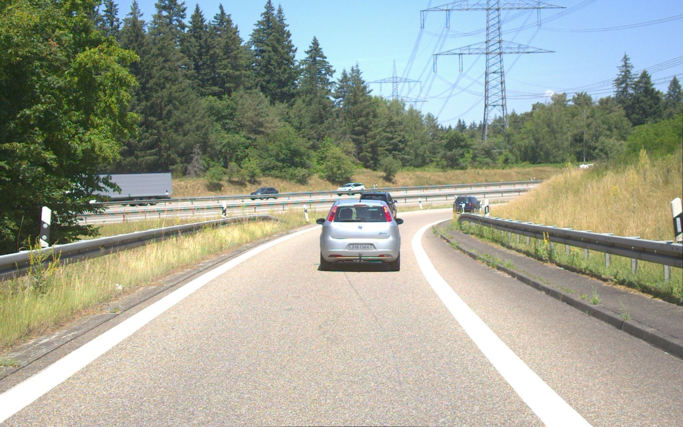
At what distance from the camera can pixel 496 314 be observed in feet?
53.3

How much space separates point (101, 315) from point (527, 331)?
212 inches

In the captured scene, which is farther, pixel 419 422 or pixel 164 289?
pixel 164 289

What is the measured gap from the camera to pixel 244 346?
1256 centimetres

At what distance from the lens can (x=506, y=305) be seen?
1758 cm

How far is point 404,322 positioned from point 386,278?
26.5 ft

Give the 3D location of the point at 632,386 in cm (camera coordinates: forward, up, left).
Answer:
(1004, -145, -241)

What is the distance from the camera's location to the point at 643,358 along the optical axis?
39.0ft

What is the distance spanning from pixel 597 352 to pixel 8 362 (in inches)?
227

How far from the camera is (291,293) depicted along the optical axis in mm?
19532

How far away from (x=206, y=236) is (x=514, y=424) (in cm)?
2243

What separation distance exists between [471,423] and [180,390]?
2.49 metres

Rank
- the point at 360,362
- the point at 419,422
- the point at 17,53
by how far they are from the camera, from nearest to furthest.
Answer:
1. the point at 419,422
2. the point at 360,362
3. the point at 17,53

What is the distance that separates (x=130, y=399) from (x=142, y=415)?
0.80 meters

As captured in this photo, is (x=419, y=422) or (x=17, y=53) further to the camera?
(x=17, y=53)

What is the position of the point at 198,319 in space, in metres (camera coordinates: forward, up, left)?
(15.20, -1.36, 1.75)

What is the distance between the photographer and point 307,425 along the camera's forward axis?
8.26 m

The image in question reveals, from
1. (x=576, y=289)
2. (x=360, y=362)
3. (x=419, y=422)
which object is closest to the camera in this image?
(x=419, y=422)

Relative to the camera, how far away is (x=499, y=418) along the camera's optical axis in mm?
8623

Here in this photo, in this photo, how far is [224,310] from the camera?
53.9 ft

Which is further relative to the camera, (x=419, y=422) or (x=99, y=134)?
(x=99, y=134)

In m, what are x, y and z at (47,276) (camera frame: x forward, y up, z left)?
(15.30, -0.84, 3.66)

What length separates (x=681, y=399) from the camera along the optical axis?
31.1ft
